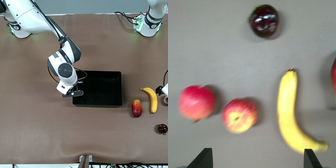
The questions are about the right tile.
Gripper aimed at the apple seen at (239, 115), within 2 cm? no
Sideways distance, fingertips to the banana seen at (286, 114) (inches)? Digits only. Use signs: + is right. +2.0
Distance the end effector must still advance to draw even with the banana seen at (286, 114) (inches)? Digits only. 6.4
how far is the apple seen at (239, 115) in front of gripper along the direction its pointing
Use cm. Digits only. 15.4
